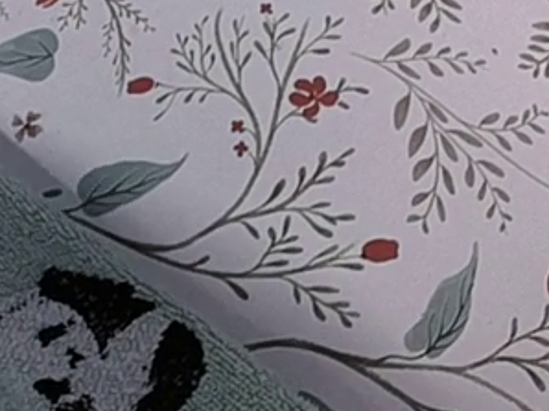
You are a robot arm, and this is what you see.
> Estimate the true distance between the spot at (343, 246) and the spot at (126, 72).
0.083 meters.
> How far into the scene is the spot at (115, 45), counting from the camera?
0.188 meters.
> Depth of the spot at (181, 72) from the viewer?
0.183 meters.
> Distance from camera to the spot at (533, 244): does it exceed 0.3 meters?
No.
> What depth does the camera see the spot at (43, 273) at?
0.163 meters.
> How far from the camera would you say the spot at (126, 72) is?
0.185 meters.
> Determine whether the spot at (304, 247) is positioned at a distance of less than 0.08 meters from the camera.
No.
